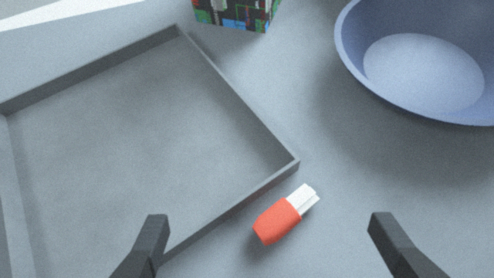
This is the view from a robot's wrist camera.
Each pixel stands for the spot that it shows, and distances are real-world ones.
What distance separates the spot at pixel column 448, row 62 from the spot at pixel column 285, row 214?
About 17.6 cm
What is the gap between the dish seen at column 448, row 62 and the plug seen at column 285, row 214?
About 6.8 cm
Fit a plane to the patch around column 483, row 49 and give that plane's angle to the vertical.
About 46°
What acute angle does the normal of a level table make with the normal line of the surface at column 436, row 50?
About 0°
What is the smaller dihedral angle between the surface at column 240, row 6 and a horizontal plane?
About 90°
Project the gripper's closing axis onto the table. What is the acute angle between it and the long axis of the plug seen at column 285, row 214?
About 37°
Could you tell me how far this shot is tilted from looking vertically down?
About 31°
